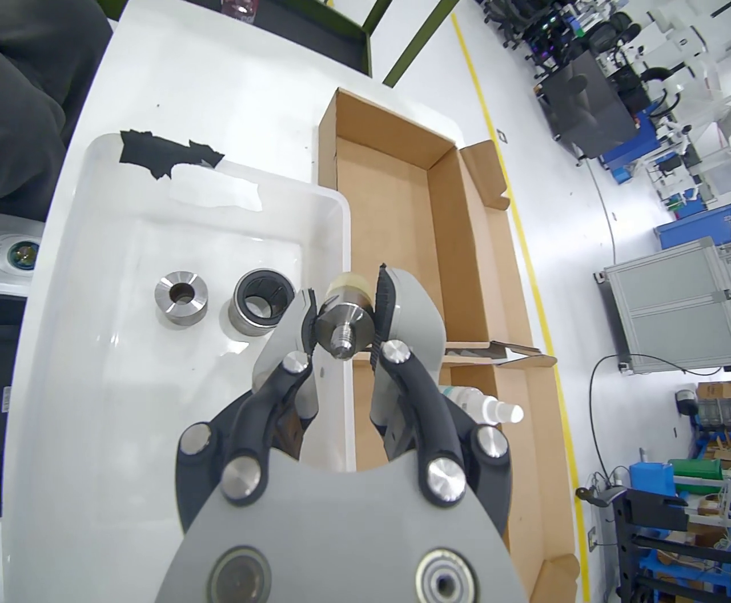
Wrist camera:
Prompt: What depth would a depth sensor at the camera report for the surface at <282, 74> in inches? A rough figure will do. Digits only.
Response: 15

Prompt: please estimate depth for the surface at <342, 234>
Give it in inches. A rough figure will do. Digits only.
Response: 10

Prompt: The surface at <541, 126> — depth in inches? A rough figure will do. Digits only.
Response: 113

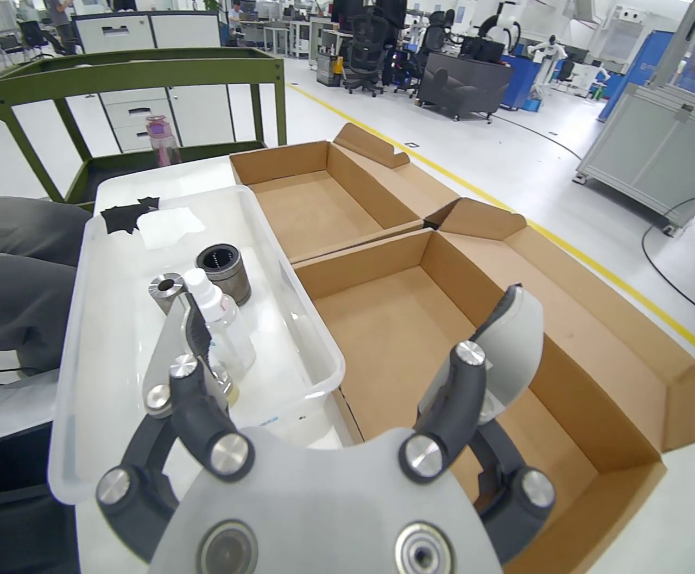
Prompt: What depth would a depth sensor at the camera report for the surface at <459, 400> in inches? A rough figure will do. Digits only.
Response: 3

Prompt: please estimate depth for the surface at <108, 493>
Give it in inches. A rough figure will do. Digits only.
Response: 2

Prompt: The surface at <534, 380> — depth in inches? A rough figure will do. Digits only.
Response: 11

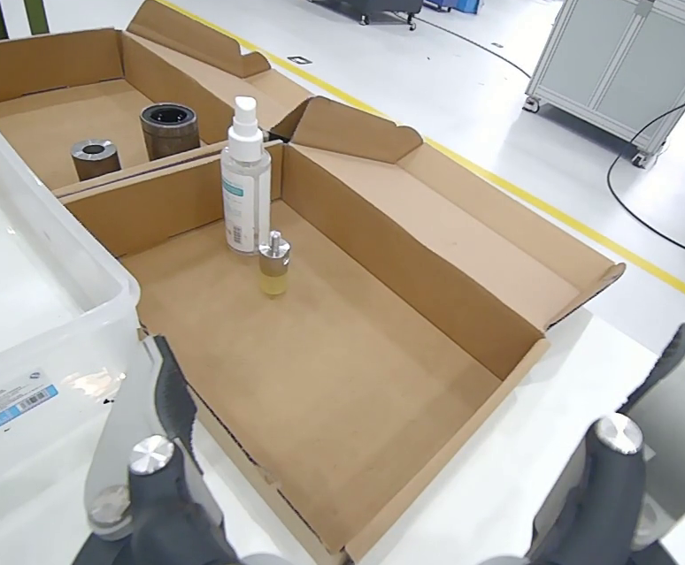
Prompt: What depth would a depth sensor at the camera report for the surface at <447, 316> in inches? A rough figure will do. Digits only.
Response: 15

Prompt: please estimate depth for the surface at <435, 11>
Give it in inches. A rough figure will do. Digits only.
Response: 191

Prompt: The surface at <591, 255> — depth in inches? A rough figure will do. Digits only.
Response: 19

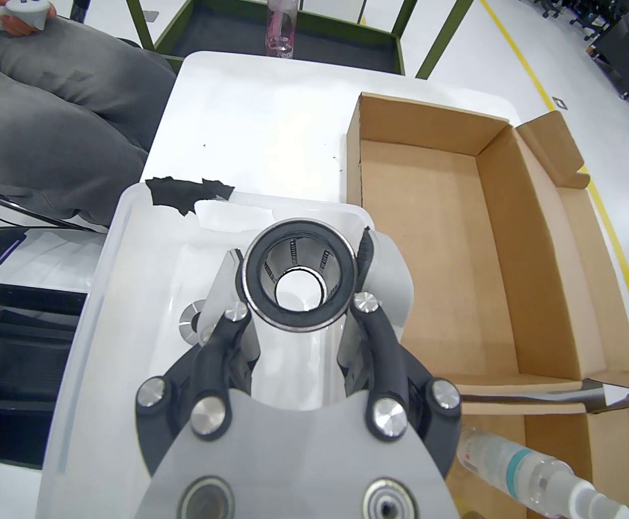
Prompt: What depth would a depth sensor at the camera report for the surface at <413, 209> in inches? A rough figure will do. Digits only.
Response: 13

Prompt: please estimate depth for the surface at <224, 188>
Give it in inches. A rough figure will do. Digits only.
Response: 7

Prompt: The surface at <317, 75> — depth in inches? A rough figure will do. Digits only.
Response: 15

